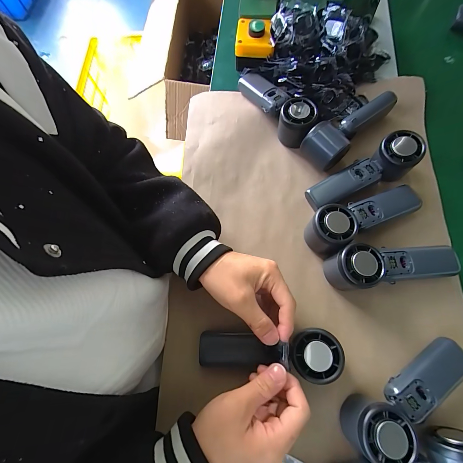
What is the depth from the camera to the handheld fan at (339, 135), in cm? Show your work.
Edge pixels: (313, 166), (391, 91)
Physical size across the line of sight ~ 17.0 cm
Size in pixels = sqrt((391 - 313)**2 + (166 - 91)**2) = 108 px
Focal length ~ 250 px
Depth = focal length * physical size / size in pixels = 250 * 17.0 / 108 = 39.4 cm
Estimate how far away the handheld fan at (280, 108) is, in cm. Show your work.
Edge pixels: (239, 79), (309, 131)
Physical size across the line of sight ~ 14.4 cm
Size in pixels = sqrt((309 - 239)**2 + (131 - 79)**2) = 87 px
Depth = focal length * physical size / size in pixels = 250 * 14.4 / 87 = 41.4 cm
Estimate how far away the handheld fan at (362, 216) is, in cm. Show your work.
Edge pixels: (306, 243), (410, 187)
Physical size across the line of sight ~ 16.5 cm
Size in pixels = sqrt((410 - 306)**2 + (243 - 187)**2) = 118 px
Depth = focal length * physical size / size in pixels = 250 * 16.5 / 118 = 35.0 cm
